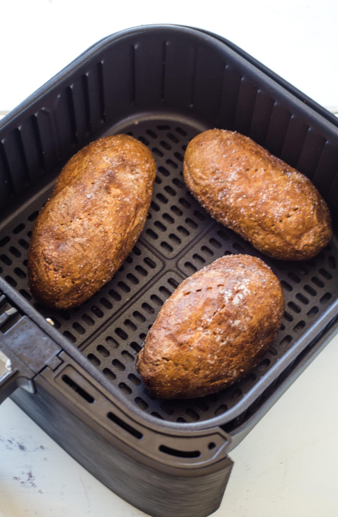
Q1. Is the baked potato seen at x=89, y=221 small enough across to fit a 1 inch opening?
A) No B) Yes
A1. A

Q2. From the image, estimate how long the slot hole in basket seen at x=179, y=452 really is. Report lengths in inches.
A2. 0.9 inches

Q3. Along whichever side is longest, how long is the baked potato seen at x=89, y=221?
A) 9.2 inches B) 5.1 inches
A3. B

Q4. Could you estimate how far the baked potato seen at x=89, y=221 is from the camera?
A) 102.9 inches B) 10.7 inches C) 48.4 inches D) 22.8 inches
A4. D

